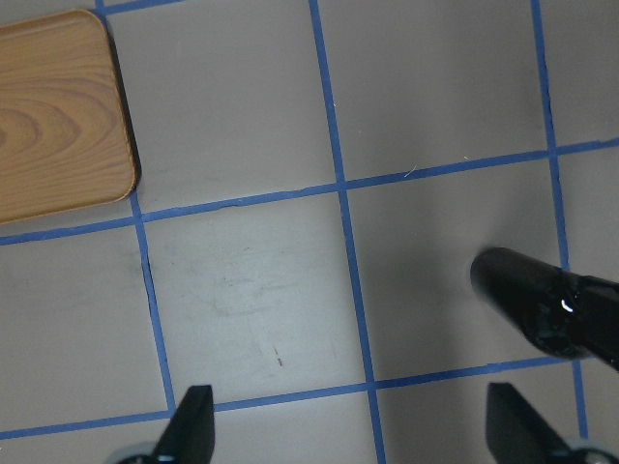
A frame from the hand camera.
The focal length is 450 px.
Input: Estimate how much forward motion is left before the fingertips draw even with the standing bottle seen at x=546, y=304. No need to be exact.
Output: 19 cm from the fingertips.
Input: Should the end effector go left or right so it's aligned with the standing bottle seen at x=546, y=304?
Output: Pretty sure it's right.
